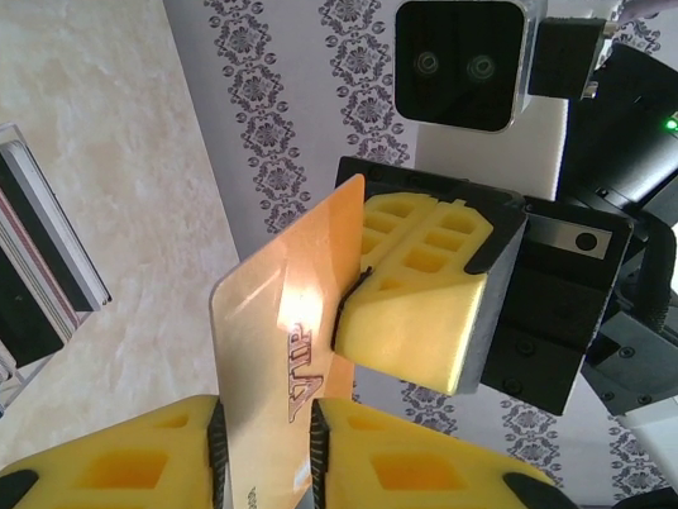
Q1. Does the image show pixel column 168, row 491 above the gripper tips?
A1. no

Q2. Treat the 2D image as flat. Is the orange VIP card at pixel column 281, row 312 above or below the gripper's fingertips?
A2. above

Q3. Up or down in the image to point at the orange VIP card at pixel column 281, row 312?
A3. up

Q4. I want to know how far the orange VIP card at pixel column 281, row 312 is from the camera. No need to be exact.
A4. 4 inches

